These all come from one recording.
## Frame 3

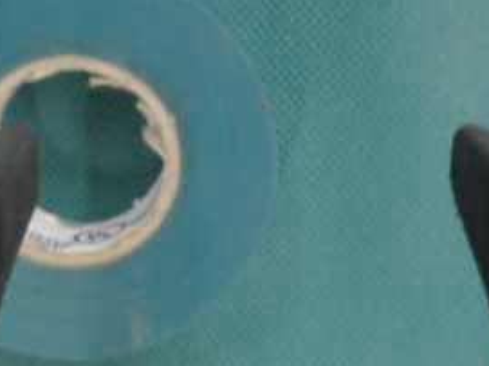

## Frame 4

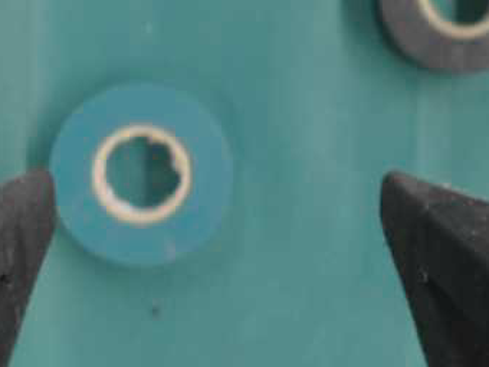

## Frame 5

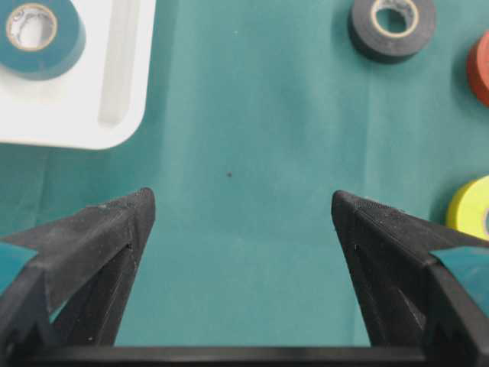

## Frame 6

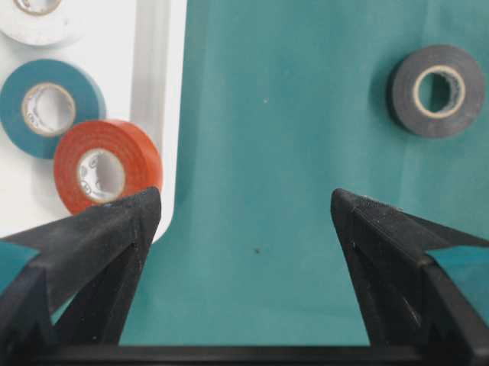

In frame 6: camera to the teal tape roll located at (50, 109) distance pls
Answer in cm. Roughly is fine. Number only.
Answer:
36
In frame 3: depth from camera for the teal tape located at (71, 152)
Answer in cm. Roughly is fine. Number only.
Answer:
22
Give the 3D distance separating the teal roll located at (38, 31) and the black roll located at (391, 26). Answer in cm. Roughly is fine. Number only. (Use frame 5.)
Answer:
28
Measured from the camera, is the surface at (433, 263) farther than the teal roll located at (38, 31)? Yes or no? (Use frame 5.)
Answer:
No
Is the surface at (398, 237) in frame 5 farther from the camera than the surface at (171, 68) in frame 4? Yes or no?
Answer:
No
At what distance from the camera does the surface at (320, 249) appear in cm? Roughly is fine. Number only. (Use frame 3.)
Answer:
22
